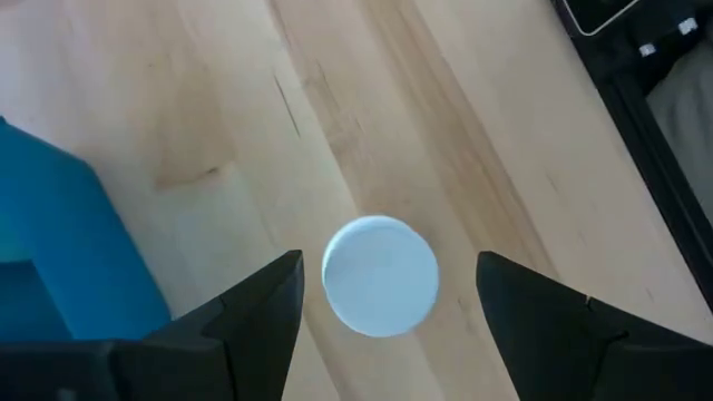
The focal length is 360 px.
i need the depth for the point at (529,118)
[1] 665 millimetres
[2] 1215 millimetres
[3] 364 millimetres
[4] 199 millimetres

4

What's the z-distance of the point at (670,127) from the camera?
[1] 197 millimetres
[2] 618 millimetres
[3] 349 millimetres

1

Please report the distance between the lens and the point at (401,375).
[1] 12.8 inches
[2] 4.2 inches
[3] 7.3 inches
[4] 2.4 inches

3

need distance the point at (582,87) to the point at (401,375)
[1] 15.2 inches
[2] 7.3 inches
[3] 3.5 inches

2

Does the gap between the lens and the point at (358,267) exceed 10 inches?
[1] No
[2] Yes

1

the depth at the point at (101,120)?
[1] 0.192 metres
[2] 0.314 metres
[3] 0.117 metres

1

